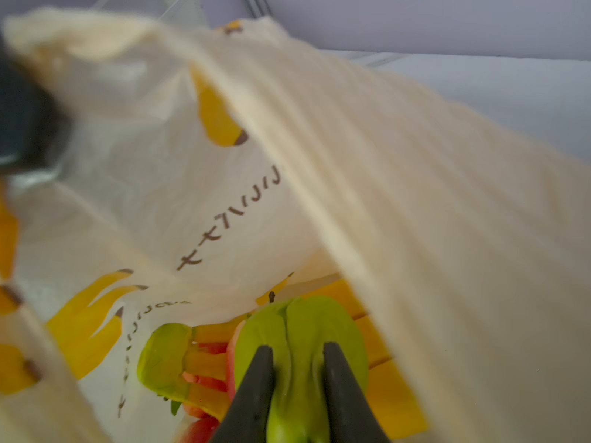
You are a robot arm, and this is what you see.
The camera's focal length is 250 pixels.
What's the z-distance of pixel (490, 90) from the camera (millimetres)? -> Depth: 271 mm.
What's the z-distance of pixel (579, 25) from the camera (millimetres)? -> Depth: 238 mm.
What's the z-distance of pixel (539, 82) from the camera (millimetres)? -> Depth: 251 mm.
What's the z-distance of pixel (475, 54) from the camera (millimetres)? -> Depth: 316 mm.
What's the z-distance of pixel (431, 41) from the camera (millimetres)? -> Depth: 340 mm.
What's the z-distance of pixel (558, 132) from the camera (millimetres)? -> Depth: 223 mm.
